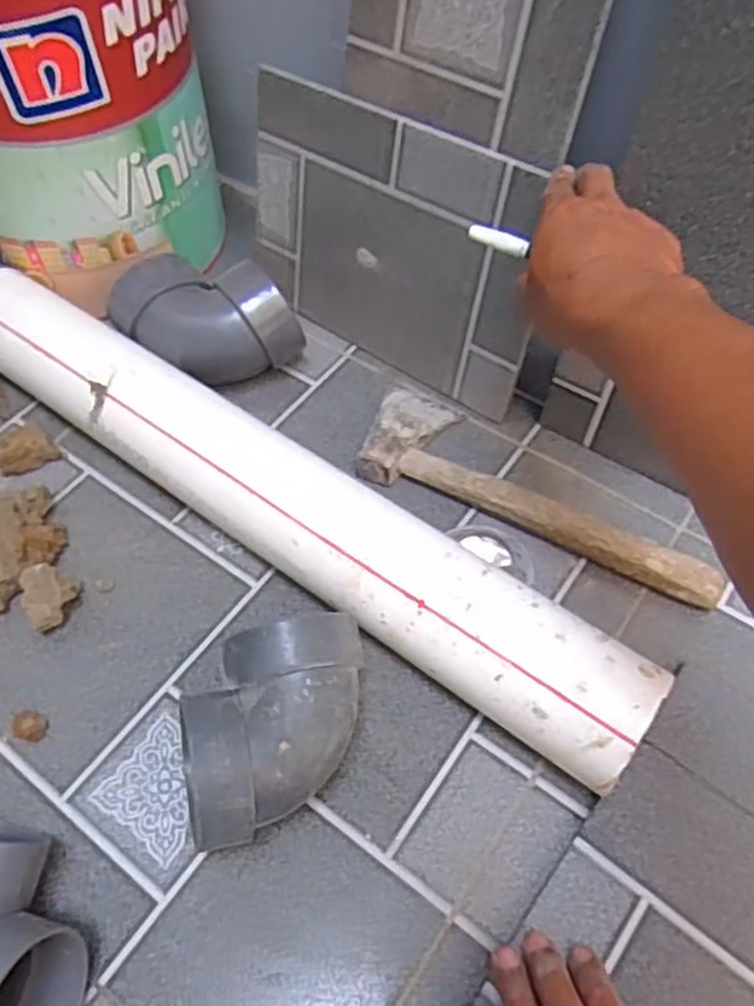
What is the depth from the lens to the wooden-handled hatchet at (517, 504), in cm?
62.0
